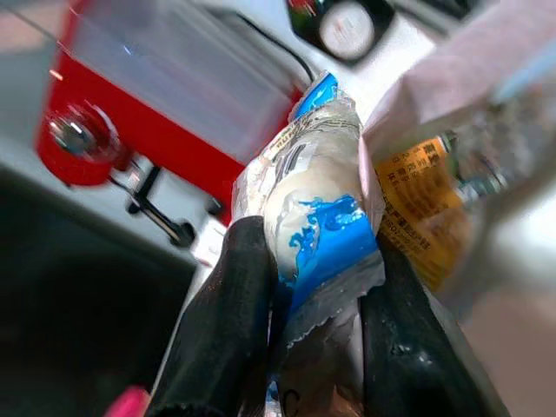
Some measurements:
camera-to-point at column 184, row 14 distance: 0.374 m
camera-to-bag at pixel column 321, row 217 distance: 0.065 m
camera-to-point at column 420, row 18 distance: 0.314 m
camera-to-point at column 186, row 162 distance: 0.398 m
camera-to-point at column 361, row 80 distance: 0.391 m
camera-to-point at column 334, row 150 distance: 0.085 m
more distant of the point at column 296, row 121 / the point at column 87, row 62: The point at column 87, row 62
